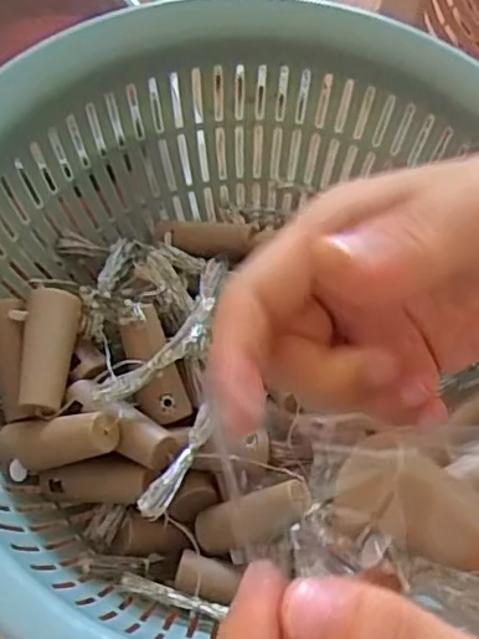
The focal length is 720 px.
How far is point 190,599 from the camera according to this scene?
0.272 m

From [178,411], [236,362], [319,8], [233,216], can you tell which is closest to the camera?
[236,362]

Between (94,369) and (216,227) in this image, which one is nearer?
(94,369)

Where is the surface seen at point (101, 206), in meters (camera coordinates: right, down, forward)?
(-0.065, -0.051, 0.360)

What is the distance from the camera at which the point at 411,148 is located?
352 mm

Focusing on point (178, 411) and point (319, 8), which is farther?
point (319, 8)

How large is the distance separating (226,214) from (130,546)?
17.7 centimetres

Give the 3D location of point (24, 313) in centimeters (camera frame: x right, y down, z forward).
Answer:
(-8.6, -0.1, 30.1)

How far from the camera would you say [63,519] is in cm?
30.1

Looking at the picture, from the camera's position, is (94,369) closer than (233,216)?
Yes

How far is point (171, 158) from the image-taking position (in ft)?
1.207

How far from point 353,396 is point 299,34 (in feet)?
0.657

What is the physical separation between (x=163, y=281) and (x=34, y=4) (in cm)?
17.7

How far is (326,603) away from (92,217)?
0.265 metres

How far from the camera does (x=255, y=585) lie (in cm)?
13.7

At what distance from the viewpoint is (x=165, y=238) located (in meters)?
0.360

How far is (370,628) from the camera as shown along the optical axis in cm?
12.7

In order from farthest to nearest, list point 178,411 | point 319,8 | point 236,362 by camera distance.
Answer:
point 319,8 > point 178,411 > point 236,362

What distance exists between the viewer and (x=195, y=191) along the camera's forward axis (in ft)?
1.247

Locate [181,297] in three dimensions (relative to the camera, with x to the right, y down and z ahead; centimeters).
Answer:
(-2.5, -0.8, 32.4)

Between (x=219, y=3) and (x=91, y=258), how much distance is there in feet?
0.406

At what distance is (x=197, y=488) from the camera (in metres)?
0.297

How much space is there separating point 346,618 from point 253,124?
27.9cm
